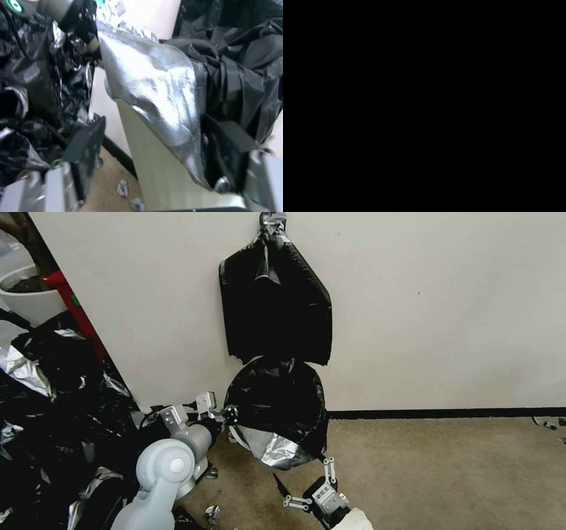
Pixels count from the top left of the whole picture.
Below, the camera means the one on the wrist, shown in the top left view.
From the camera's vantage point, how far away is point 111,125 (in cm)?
77.4

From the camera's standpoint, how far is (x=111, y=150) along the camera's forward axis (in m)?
0.76

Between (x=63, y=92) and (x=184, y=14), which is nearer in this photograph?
(x=184, y=14)

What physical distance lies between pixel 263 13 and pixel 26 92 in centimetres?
71.0

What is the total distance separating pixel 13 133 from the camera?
44.1 cm

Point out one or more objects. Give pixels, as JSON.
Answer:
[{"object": "trash bin", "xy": [153, 165]}]

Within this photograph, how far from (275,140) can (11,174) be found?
0.78 meters

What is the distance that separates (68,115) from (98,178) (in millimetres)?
289

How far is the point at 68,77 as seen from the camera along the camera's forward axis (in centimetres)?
75.1

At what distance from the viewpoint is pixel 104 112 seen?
789mm

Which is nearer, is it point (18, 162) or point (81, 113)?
point (18, 162)

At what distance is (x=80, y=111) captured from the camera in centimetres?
76.0

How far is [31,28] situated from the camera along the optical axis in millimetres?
590

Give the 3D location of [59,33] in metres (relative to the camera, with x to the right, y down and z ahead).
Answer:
(-0.408, -0.273, 0.708)

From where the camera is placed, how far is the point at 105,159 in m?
0.70

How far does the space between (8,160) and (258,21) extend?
2.468 feet

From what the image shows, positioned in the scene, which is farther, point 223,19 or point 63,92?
point 63,92

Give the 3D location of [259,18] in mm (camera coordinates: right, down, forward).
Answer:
(286, -160, 344)
